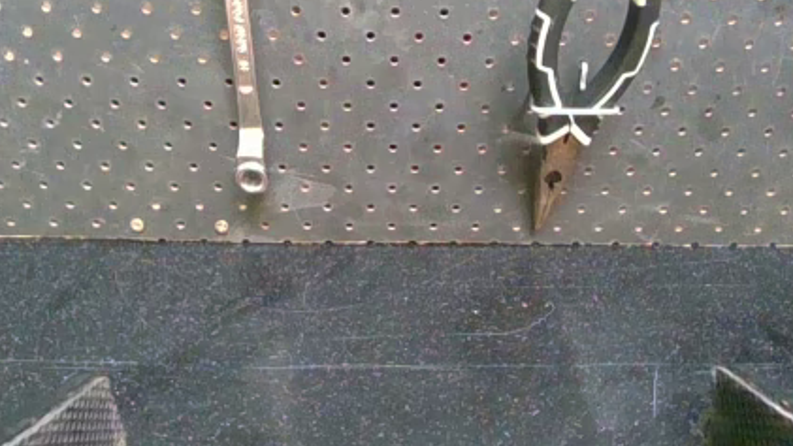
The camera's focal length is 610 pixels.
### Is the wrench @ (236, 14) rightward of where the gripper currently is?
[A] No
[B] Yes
A

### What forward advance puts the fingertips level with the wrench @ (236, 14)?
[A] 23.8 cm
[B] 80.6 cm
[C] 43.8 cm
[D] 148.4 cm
A

